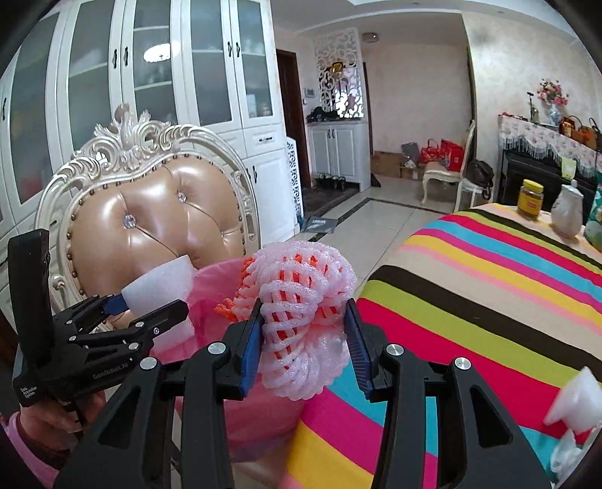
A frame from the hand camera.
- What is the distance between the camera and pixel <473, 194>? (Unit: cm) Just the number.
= 176.1
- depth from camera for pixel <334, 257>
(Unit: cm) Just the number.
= 12.5
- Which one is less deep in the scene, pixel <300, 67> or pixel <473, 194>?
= pixel <473, 194>
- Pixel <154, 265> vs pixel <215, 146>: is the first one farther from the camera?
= Nope
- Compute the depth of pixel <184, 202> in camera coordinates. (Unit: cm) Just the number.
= 41.9
